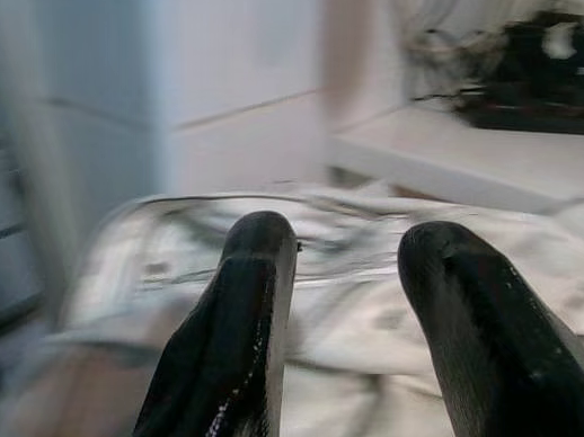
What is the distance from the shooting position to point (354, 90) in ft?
1.66

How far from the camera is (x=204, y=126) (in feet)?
1.08

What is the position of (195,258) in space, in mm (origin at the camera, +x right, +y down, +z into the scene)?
(-55, 23, 265)

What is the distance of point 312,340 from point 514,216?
20.3cm

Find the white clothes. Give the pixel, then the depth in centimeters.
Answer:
(327, 301), 18.2 centimeters

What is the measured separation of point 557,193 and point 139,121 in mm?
353

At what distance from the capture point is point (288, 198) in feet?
0.97

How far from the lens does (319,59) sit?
429 mm

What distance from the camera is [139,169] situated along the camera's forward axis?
332mm

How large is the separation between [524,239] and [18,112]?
1.267 ft

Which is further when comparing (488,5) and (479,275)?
(488,5)

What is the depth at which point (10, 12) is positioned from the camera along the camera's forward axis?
1.094ft

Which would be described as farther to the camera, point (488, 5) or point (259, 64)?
point (488, 5)

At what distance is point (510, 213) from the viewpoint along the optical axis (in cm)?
30.8

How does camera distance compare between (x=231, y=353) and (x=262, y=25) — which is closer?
(x=231, y=353)

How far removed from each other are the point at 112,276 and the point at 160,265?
0.03m

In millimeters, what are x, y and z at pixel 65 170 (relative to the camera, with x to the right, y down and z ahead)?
(-185, -39, 382)

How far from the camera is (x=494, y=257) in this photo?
0.249 ft
